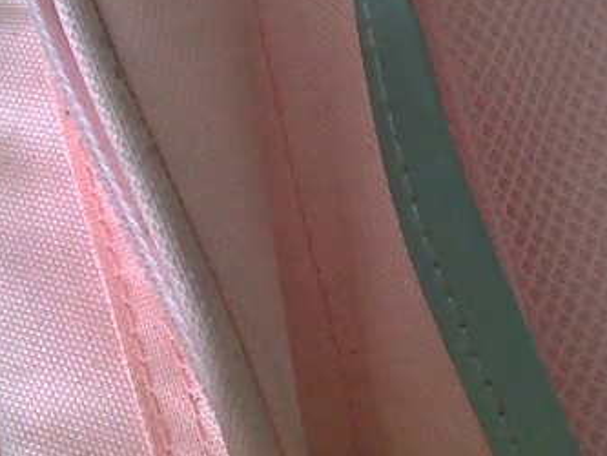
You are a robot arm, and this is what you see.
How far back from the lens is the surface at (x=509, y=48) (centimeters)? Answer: 9.9 cm
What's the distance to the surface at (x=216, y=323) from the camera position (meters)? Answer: 0.082 m
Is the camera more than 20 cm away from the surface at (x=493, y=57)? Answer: No
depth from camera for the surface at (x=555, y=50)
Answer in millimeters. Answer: 99 mm
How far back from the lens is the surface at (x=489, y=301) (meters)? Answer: 0.090 m
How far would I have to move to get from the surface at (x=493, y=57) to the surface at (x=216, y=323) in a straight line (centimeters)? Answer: 5.2 cm
